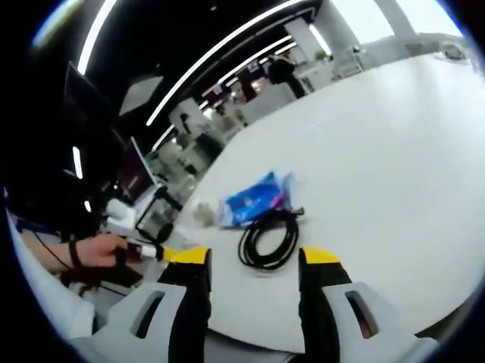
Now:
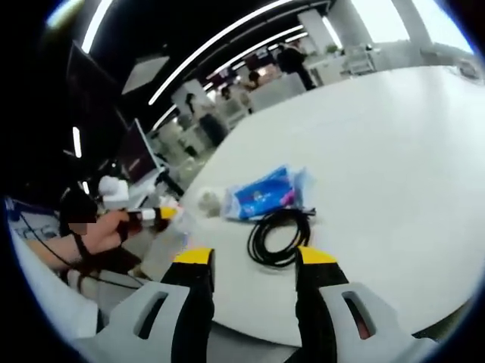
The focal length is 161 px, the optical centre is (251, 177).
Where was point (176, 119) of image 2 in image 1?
[174, 138]
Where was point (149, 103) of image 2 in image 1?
[147, 124]
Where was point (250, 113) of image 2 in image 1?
[245, 126]
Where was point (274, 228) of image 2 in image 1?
[264, 231]
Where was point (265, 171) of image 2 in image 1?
[257, 178]
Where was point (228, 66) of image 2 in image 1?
[221, 83]
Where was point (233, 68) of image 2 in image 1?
[226, 85]
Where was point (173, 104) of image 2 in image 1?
[170, 124]
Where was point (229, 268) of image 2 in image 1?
[222, 274]
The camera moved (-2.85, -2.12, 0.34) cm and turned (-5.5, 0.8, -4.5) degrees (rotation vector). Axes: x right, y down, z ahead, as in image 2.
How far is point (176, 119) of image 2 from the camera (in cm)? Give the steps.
Match in image 1: (174, 138)
Lens distortion: too large to triangulate
Depth ~ 407.8 cm
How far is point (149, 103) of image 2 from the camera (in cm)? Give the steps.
Match in image 1: (147, 124)
Lens distortion: too large to triangulate
Depth ~ 384.9 cm
